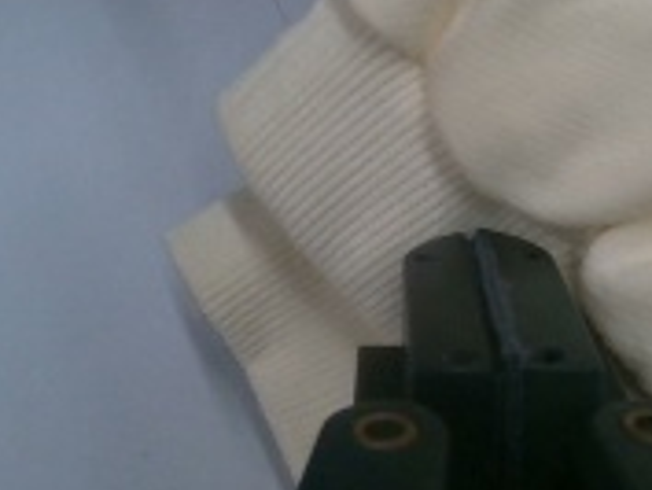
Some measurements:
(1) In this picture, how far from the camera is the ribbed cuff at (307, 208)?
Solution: ~11.3 cm
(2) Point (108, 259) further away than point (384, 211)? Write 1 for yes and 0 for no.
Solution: 1
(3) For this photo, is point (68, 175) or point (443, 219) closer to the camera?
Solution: point (443, 219)
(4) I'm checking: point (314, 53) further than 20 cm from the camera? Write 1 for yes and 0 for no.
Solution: 0
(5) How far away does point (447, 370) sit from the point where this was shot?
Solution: ~7.8 cm
